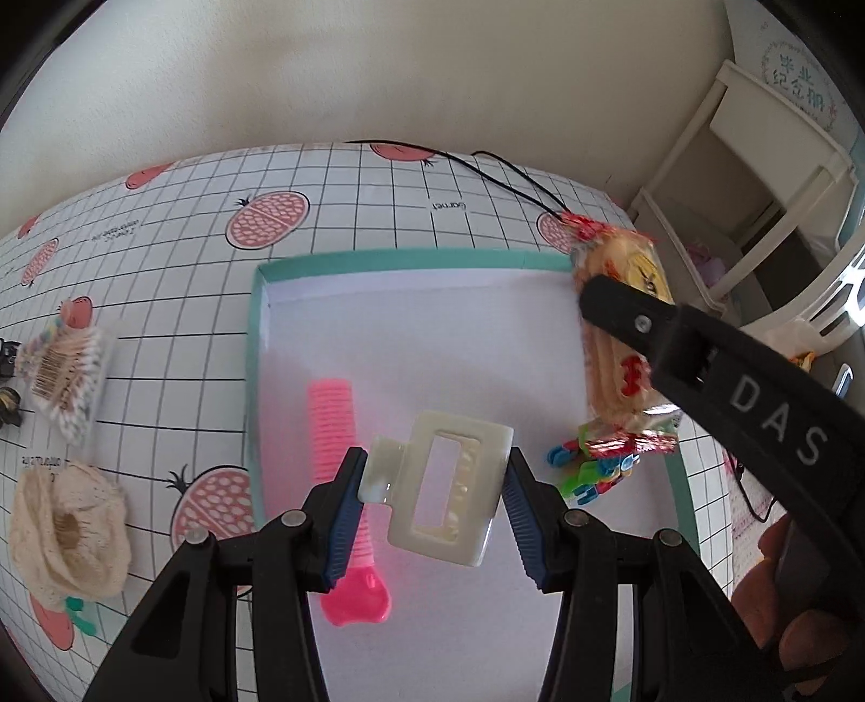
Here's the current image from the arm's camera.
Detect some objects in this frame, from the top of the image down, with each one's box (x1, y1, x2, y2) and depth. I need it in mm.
1. packaged bread: [565, 215, 680, 456]; 106 mm
2. white tray: [246, 249, 696, 702]; 199 mm
3. pink comb: [308, 379, 391, 626]; 111 mm
4. green plastic piece: [559, 461, 601, 497]; 148 mm

